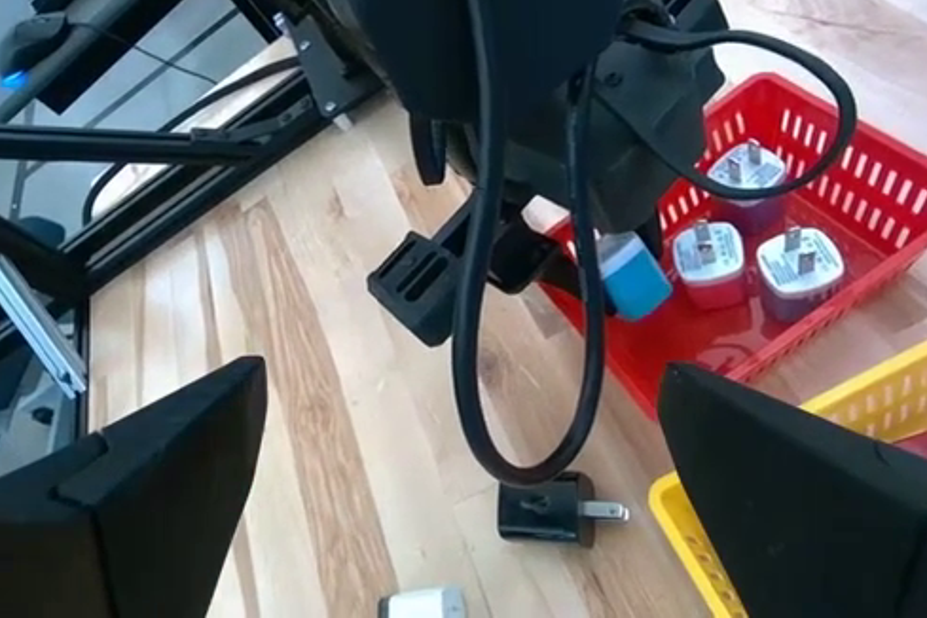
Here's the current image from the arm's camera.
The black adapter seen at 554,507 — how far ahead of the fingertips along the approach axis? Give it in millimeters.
About 128 mm.
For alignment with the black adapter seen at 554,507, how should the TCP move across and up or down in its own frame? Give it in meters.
Shift 0.055 m right and 0.137 m down.
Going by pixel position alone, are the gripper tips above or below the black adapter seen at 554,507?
The gripper tips appear above the black adapter seen at 554,507 in the image.
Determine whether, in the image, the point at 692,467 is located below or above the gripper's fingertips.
In the image, the point at 692,467 is below the gripper's fingertips.
